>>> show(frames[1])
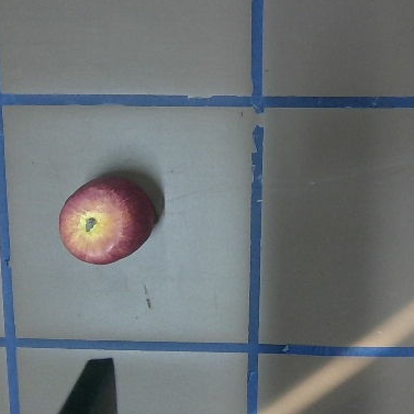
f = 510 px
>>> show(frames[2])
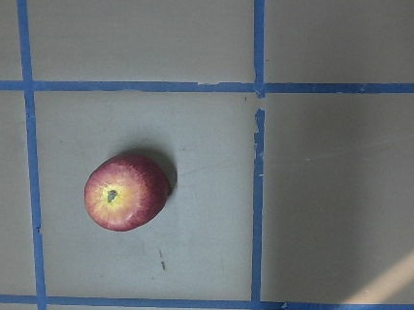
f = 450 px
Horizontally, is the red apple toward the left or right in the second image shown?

left

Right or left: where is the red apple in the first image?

left

